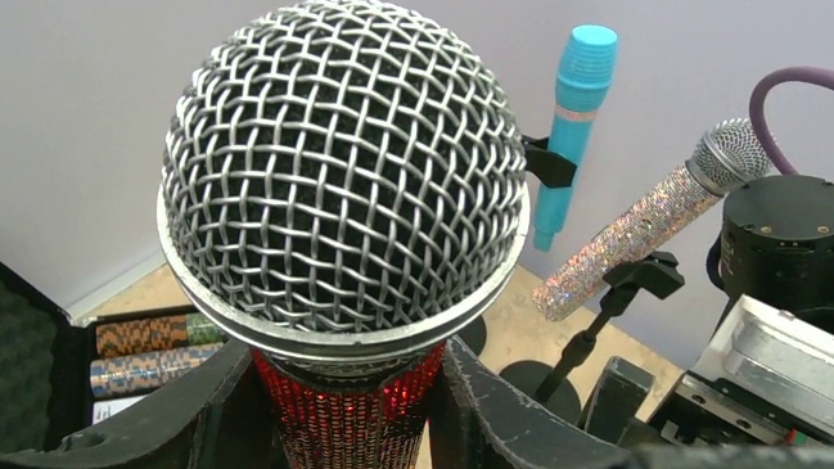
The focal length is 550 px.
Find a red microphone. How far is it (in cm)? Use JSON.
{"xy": [345, 197], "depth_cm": 6.3}
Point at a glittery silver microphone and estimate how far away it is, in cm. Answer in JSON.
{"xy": [727, 163], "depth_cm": 38.5}
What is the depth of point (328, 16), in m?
0.07
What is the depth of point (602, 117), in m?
0.68
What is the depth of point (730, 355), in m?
0.23
